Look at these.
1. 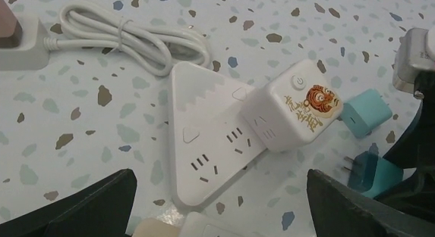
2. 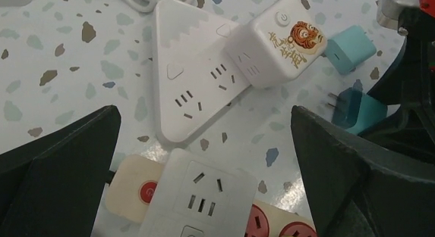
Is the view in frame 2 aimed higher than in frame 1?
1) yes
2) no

2

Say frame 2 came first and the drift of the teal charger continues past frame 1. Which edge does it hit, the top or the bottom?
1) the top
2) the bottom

2

